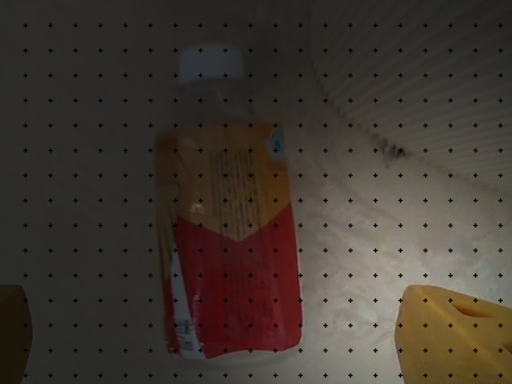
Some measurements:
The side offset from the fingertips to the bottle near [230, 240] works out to 0.6 cm to the right.
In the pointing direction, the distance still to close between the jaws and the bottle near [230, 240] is 8.1 cm.
